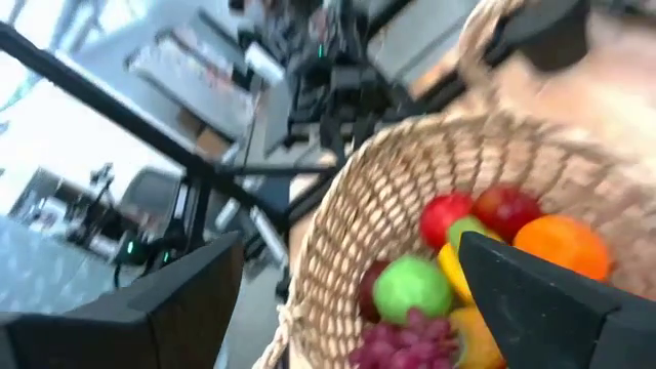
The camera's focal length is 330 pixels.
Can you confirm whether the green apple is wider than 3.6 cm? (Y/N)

Y.

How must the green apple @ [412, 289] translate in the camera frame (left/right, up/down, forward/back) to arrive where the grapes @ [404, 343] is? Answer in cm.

Left 1.8 cm, down 3.7 cm, back 4.0 cm.

